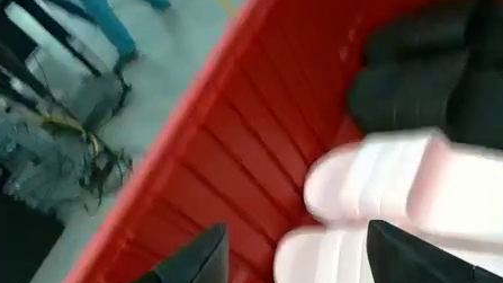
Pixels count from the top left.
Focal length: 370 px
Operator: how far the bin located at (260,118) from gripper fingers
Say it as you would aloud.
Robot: Twenty-three centimetres.
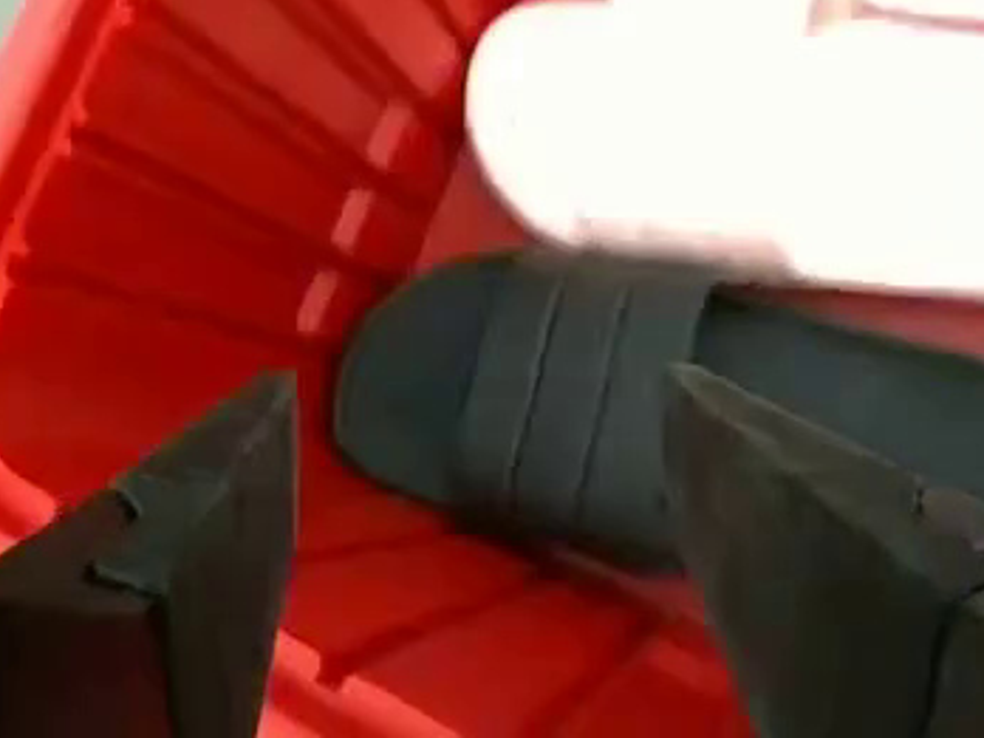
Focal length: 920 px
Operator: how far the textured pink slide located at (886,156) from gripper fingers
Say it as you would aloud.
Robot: Twenty-three centimetres.
